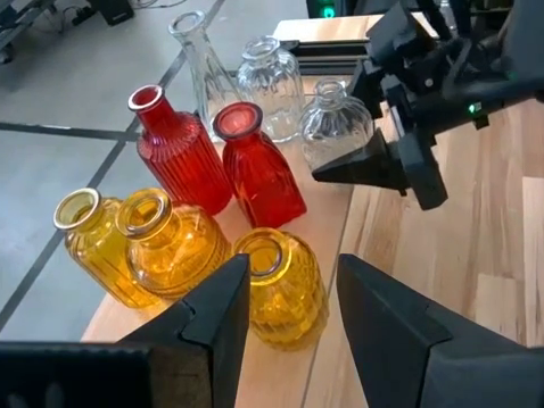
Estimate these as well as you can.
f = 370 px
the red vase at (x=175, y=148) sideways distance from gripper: 8.2 cm left
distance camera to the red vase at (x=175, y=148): 29.3 cm
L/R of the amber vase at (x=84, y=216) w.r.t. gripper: left
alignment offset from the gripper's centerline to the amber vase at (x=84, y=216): 13.2 cm left / 3.5 cm down
